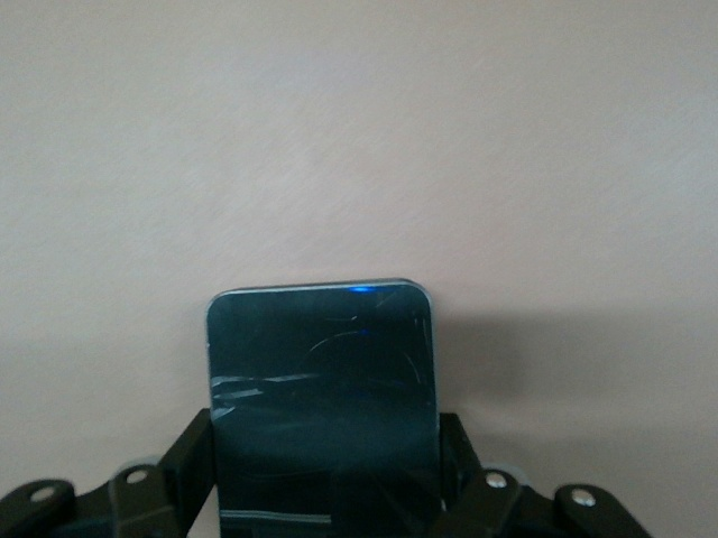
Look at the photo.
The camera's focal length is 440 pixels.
- Am I right that the phone seen at (x=319, y=393) is closer to the camera than pixel (x=125, y=63), or not? Answer in JSON.
- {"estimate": true}
- Am I right that pixel (x=302, y=487) is closer to the camera than pixel (x=232, y=254), or not? Answer in JSON.
- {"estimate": true}
- Can you tell how far pixel (x=619, y=311) is from the camera (m)? Answer in JSON.
- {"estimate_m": 0.158}
- What's the length of the vector from the phone seen at (x=319, y=393) to pixel (x=125, y=63) (m)? Answer in JSON.
- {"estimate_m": 0.144}
- How far do you reckon pixel (x=157, y=248) is from pixel (x=302, y=487) (m)? Answer in JSON.
- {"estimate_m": 0.101}
- how far away is pixel (x=40, y=391) from the camera in this shot
Measure in m. Answer in JSON.
- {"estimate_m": 0.164}
- Distance between pixel (x=619, y=311) and pixel (x=425, y=26) please
Measure in m. Answer in JSON.
- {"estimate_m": 0.128}
- Along the viewing direction, how far away is pixel (x=425, y=26) (m)? Answer in JSON.
- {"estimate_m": 0.161}
